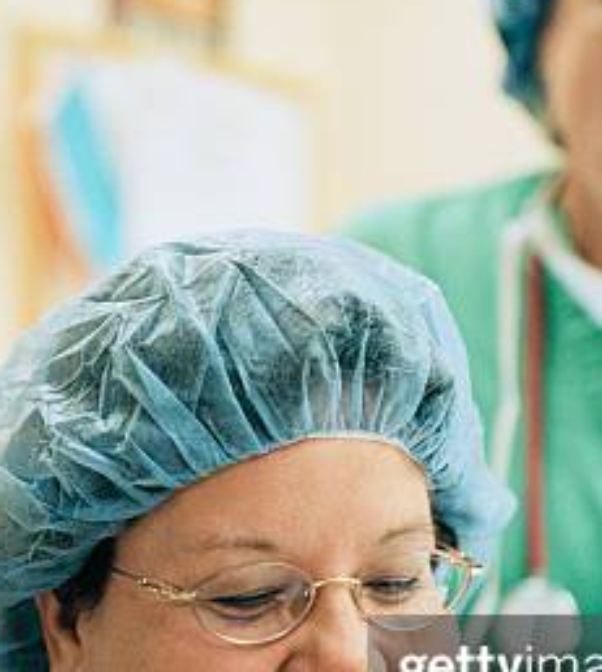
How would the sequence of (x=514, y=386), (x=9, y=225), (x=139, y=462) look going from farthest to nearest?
(x=9, y=225)
(x=514, y=386)
(x=139, y=462)

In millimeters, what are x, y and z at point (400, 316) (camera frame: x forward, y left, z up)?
(863, -44, 9)

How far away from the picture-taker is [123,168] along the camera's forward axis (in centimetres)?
139

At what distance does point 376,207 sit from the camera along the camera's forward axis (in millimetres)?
1114

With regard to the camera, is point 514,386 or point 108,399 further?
point 514,386

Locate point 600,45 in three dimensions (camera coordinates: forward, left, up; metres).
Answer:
(1.01, -0.16, 0.15)

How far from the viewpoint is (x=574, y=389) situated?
1012mm

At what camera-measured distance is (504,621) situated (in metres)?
0.86

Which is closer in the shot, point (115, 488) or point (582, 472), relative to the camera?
point (115, 488)

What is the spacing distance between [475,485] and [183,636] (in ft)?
0.52

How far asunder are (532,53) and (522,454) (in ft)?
0.75

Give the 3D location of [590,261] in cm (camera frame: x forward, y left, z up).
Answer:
(102, -15, 4)

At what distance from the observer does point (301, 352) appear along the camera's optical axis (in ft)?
2.71

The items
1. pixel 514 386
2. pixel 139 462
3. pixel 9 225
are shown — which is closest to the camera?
pixel 139 462

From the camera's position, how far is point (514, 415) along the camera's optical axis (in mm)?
1006

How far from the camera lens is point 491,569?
3.04ft

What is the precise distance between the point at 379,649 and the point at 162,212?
0.65 m

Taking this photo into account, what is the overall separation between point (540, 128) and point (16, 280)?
34 cm

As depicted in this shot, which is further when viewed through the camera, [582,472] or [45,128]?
[45,128]

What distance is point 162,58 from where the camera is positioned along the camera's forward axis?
1.35 m

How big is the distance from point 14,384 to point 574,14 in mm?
370

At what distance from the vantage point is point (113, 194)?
1.31 meters

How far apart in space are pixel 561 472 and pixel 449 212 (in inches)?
6.1
